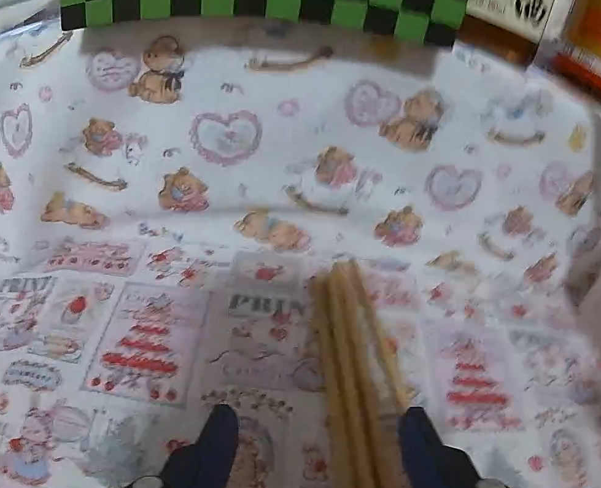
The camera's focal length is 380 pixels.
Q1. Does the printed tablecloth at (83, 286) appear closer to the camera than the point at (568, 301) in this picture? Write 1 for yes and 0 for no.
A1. 1

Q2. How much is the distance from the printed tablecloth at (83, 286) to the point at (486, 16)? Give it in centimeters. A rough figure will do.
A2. 28

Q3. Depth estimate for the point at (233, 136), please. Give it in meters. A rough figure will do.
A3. 0.19

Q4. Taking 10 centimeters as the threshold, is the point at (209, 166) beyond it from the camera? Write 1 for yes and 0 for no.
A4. 1

